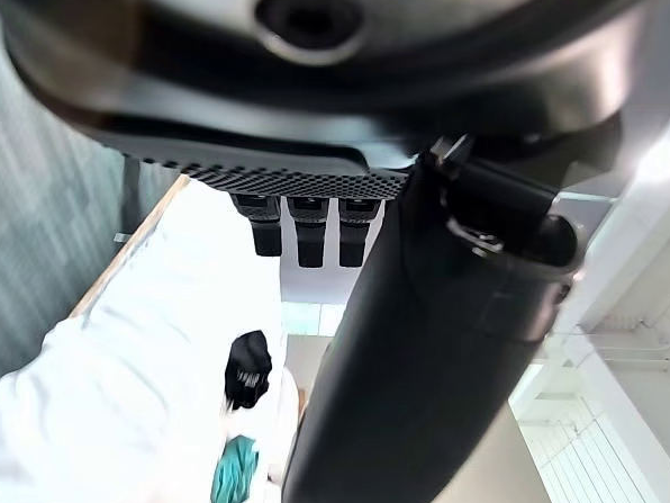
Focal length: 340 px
Camera distance of the spot at 107,347? Report lengths in inches. Number only.
23.1

The spot at 222,382 — depth? Report lengths in inches. Number only.
28.2

Any idea how far the spot at 150,332 is from the spot at 268,178? Report lengths in inches. Number only.
26.8

The spot at 51,389 is how far from the camera? Report lengths in inches. Number only.
20.5

Checking: how far is the spot at 150,332 from my camera right now? Report lengths in inches. Number only.
25.5

